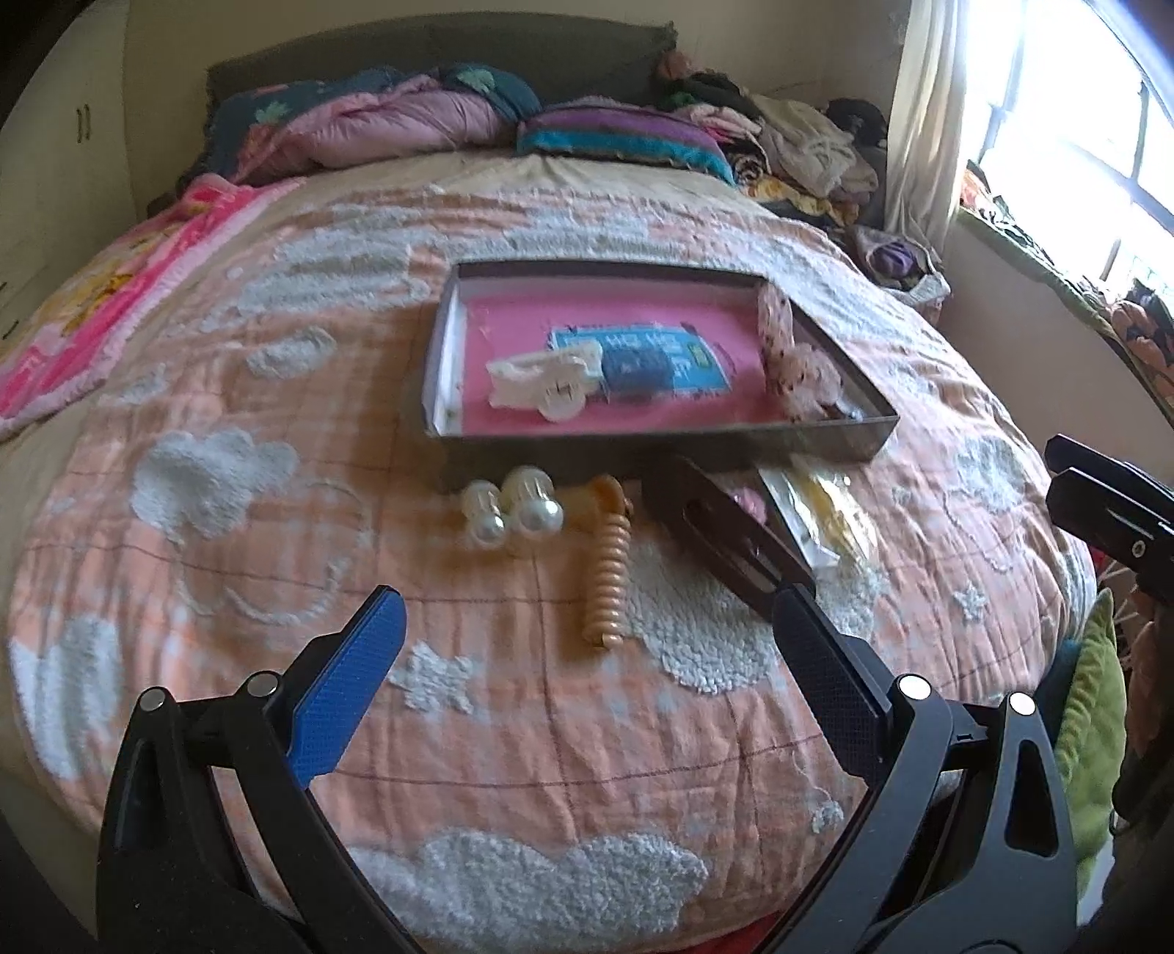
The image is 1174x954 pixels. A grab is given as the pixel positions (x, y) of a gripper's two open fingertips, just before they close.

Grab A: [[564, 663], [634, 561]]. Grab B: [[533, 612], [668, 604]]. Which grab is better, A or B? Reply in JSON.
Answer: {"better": "B", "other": "finger_hits_object"}

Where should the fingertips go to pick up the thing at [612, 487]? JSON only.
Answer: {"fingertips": [[548, 599], [657, 577]]}

